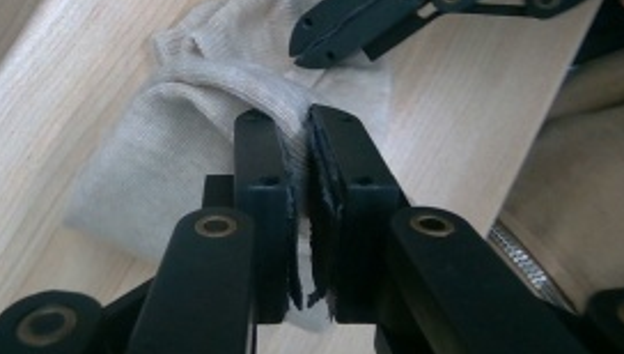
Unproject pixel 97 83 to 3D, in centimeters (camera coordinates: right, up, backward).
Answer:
(-6.7, 2.9, -14.6)

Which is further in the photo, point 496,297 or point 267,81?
point 267,81

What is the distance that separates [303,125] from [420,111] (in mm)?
85

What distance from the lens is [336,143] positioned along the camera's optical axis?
0.095 metres

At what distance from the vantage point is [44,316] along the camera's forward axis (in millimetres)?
58

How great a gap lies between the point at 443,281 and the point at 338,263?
24mm

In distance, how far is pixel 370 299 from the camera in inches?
3.50

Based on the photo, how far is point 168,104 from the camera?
0.381ft

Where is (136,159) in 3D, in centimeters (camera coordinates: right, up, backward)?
(-4.4, 0.4, -12.1)

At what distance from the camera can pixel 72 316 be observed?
5.9 centimetres

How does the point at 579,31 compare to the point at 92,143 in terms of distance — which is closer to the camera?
the point at 92,143

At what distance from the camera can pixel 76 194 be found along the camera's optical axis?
139 millimetres

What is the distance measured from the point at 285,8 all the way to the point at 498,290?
0.386 ft

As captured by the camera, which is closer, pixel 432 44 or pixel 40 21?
pixel 40 21

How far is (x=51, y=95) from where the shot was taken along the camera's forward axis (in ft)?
0.465

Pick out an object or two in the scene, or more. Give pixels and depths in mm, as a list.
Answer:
- small beige knitted sock (219, 122): 109 mm

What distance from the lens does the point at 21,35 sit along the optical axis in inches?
5.45

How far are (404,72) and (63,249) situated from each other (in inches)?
5.13
